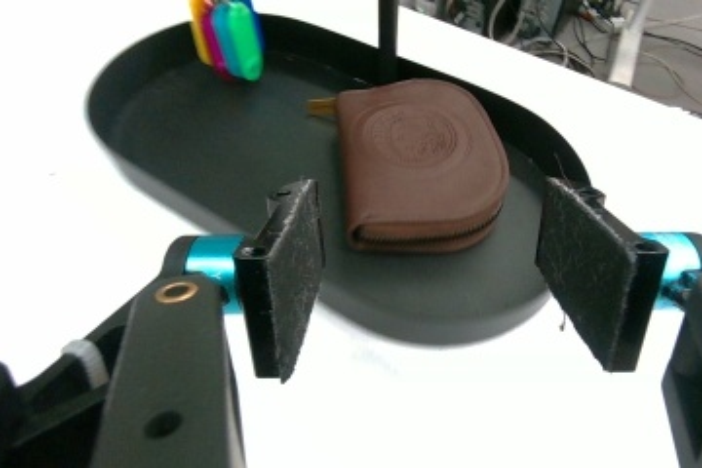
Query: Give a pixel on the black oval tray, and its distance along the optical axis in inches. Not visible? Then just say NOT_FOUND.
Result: [160, 125], 10.6 inches
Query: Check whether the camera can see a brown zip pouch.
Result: Yes
